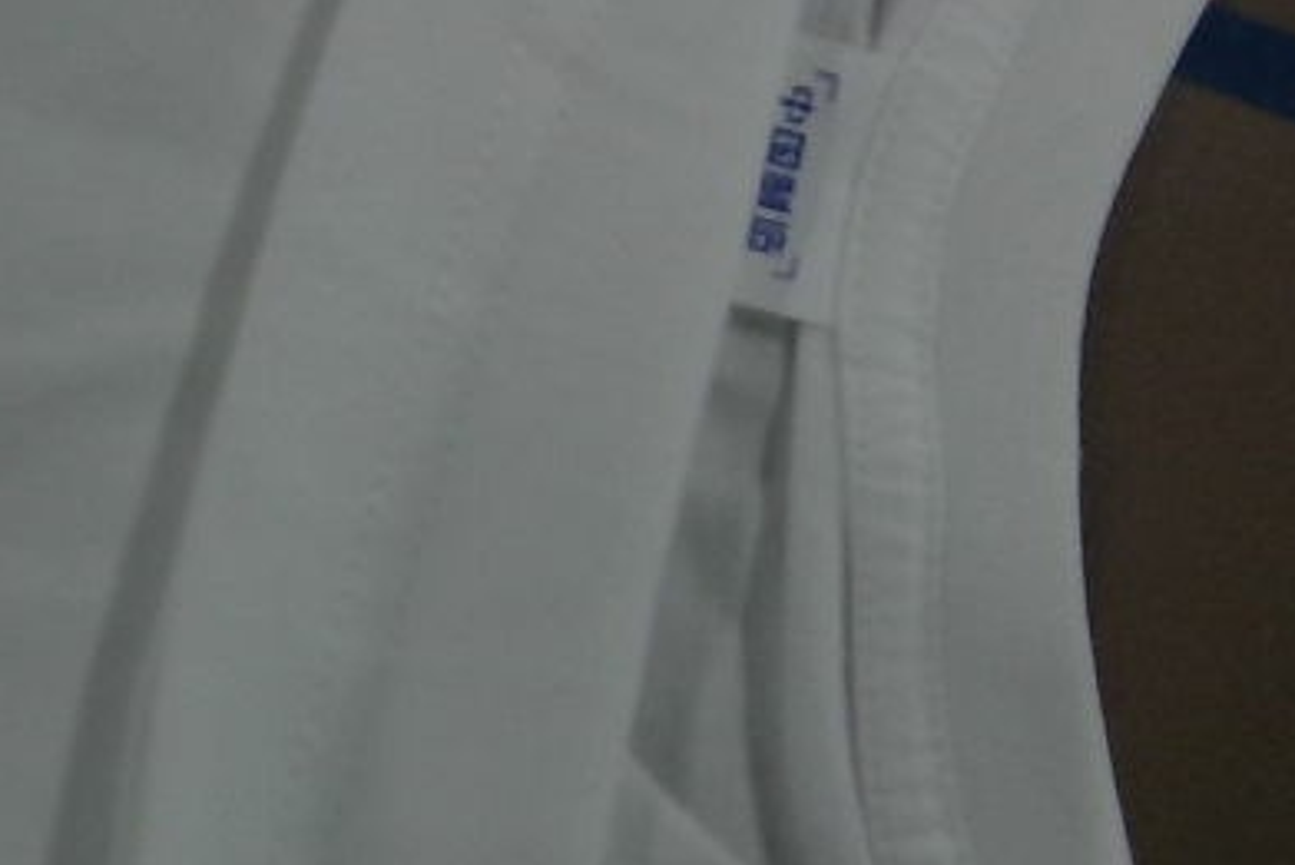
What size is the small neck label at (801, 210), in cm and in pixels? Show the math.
True size: about 3.0 cm
Endpoints: (779, 316), (838, 44)
Size in pixels = sqrt((838 - 779)^2 + (316 - 44)^2) = 278 px
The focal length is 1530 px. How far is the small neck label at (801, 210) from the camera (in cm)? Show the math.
Depth = focal length * true size / size in pixels = 1530 * 3.0 / 278 = 16.5 cm
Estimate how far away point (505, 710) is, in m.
0.147
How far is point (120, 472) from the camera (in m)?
0.141
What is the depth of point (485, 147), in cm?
14.9
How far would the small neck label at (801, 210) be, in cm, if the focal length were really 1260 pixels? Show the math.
Depth = focal length * true size / size in pixels = 1260 * 3.0 / 278 = 13.6 cm
